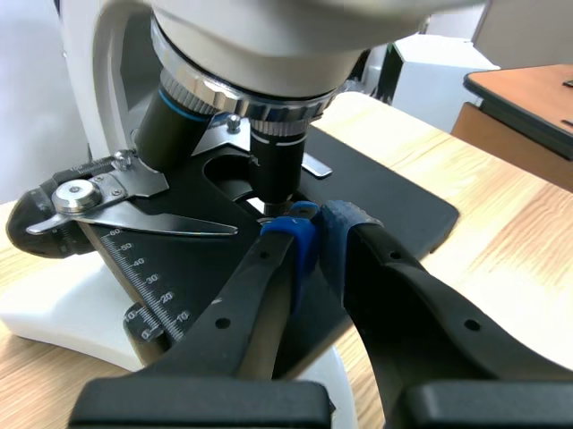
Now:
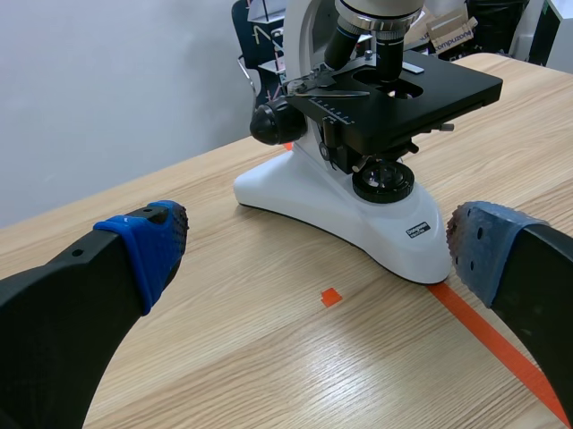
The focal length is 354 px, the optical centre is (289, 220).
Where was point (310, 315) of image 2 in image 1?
out of view
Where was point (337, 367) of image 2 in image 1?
out of view
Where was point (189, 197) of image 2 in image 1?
out of view
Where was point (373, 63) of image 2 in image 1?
[245, 144]
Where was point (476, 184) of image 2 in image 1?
hidden
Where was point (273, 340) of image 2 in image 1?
out of view
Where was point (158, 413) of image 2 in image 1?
out of view
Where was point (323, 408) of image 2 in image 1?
out of view
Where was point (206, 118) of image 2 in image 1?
[21, 123]
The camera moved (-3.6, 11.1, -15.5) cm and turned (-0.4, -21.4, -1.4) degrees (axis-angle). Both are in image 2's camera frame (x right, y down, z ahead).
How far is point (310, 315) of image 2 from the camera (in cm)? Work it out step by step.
In image 1: out of view, so can't triangulate
Depth ≈ 36.7 cm
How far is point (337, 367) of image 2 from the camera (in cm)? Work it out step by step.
In image 1: out of view, so can't triangulate
Depth ≈ 32.3 cm
